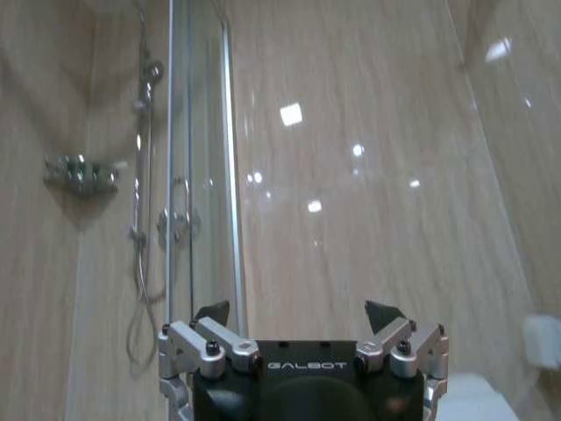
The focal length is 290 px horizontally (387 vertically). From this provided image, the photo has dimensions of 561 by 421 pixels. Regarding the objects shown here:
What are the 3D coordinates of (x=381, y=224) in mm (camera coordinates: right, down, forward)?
(395, 29, 1131)

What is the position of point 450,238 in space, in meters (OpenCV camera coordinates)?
(0.631, 0.065, 1.067)

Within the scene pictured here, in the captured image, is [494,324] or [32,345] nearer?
[494,324]

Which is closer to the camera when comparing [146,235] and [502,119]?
[502,119]

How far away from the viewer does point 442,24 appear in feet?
4.160

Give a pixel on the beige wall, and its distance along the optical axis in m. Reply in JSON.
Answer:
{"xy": [369, 175], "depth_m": 1.186}

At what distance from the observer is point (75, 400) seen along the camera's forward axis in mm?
1216

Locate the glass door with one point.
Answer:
(197, 158)

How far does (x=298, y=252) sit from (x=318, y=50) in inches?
29.01

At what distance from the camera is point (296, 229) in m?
1.198

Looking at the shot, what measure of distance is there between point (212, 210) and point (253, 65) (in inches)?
25.89

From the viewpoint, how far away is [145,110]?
1.460 metres

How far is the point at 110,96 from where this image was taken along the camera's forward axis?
1563mm

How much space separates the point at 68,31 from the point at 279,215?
1.375 m

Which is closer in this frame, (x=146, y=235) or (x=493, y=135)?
(x=493, y=135)

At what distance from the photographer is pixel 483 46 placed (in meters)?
1.065

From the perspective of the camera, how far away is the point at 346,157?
1.223 m

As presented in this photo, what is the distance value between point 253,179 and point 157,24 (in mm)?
949

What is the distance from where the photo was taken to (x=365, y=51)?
1316mm
